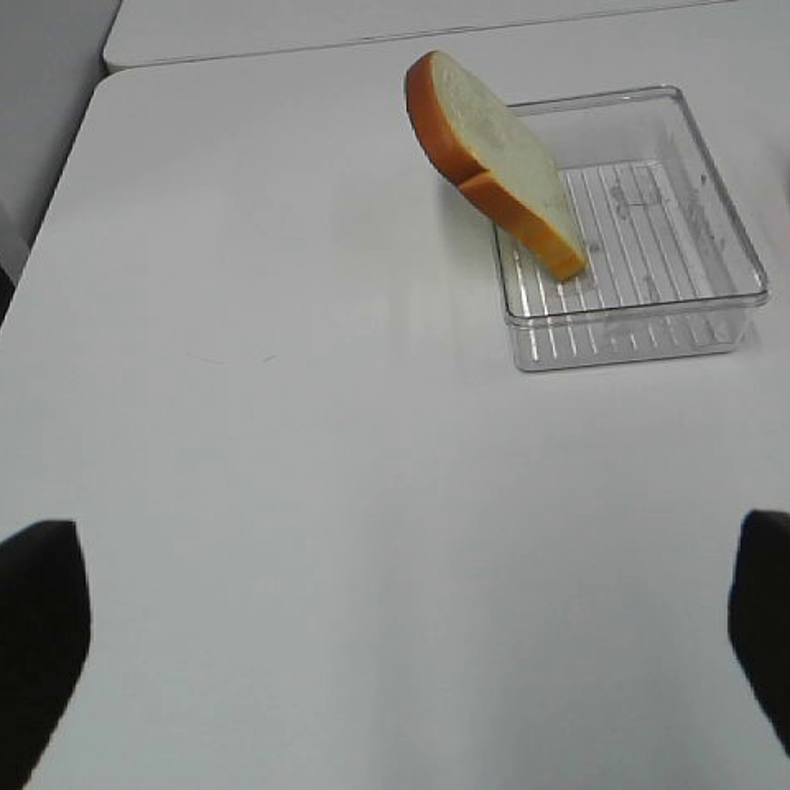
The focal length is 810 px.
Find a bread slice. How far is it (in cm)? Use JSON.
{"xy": [474, 140], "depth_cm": 43.2}
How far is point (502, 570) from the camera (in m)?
0.38
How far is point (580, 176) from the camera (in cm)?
55.0
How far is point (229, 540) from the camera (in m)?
0.40
